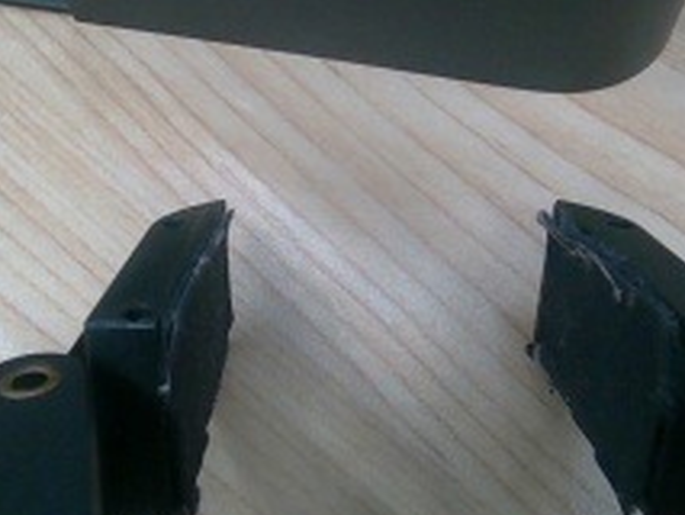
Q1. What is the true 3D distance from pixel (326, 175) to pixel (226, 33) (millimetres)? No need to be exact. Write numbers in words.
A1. thirty-seven millimetres

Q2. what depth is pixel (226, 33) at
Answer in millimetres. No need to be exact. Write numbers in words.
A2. one hundred thirty-six millimetres

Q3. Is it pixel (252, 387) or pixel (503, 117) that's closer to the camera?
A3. pixel (252, 387)

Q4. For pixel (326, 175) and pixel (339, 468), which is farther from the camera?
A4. pixel (326, 175)

